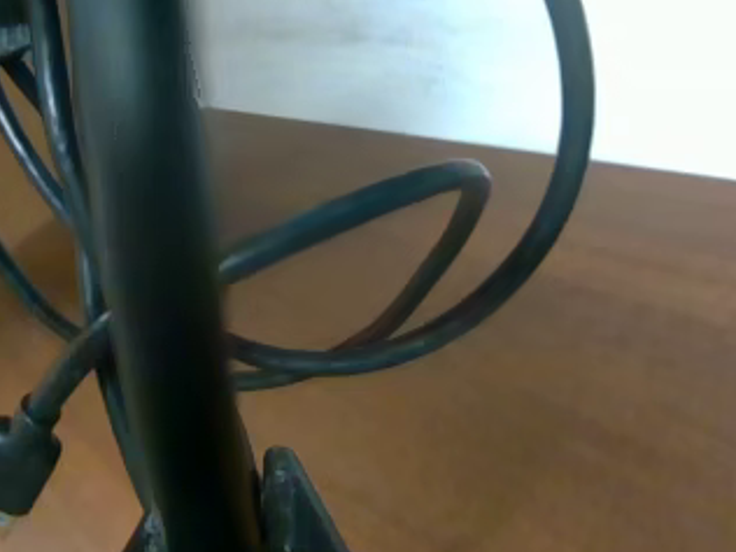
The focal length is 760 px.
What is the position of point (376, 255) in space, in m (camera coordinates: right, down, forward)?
(0.005, -0.020, 0.704)

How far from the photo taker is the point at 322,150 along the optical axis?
0.891 metres

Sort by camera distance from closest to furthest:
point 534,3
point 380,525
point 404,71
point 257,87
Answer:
point 380,525 → point 534,3 → point 404,71 → point 257,87

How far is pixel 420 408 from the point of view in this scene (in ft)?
1.812

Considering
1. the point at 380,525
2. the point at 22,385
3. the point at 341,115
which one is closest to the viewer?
the point at 380,525

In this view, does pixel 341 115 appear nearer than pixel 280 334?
No

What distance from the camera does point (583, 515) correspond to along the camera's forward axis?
0.459 meters

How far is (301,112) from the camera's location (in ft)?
3.178

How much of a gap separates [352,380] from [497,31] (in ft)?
1.091

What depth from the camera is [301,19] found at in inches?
33.06

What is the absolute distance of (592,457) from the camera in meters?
0.484

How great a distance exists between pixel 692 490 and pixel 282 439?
0.868ft

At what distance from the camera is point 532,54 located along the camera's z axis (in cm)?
67.2

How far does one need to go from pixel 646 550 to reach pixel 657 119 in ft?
1.146

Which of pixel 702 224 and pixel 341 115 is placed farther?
pixel 341 115

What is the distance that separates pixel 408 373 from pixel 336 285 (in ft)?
0.456

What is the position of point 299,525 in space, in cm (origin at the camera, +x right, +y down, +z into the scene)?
(-0.7, 2.3, 7.3)

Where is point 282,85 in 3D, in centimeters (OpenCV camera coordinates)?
(-11.0, -24.4, 94.7)

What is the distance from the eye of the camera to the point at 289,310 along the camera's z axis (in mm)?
681

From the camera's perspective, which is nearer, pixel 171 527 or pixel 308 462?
pixel 171 527

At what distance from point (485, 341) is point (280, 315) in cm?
19.2

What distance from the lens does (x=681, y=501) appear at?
0.450 meters

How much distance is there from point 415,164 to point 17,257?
53.6 cm
